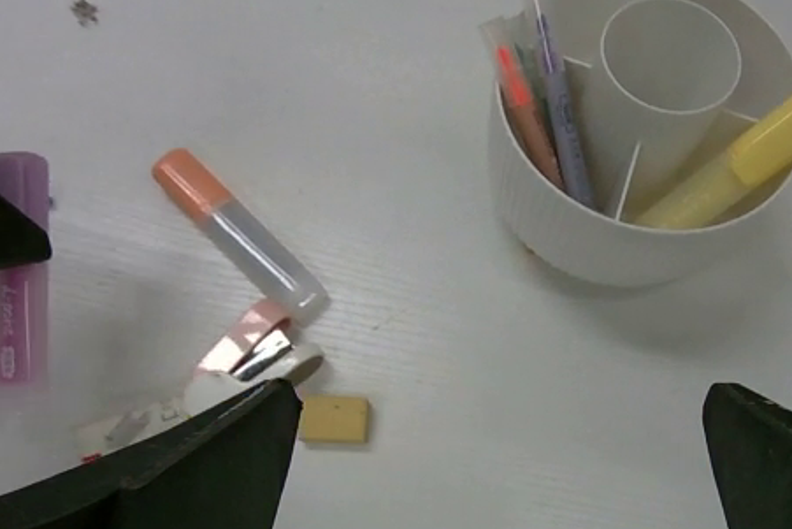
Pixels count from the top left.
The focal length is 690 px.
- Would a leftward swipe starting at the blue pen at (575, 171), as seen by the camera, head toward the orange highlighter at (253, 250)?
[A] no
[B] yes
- B
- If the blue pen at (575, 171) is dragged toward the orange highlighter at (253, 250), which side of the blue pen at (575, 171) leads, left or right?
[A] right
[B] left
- B
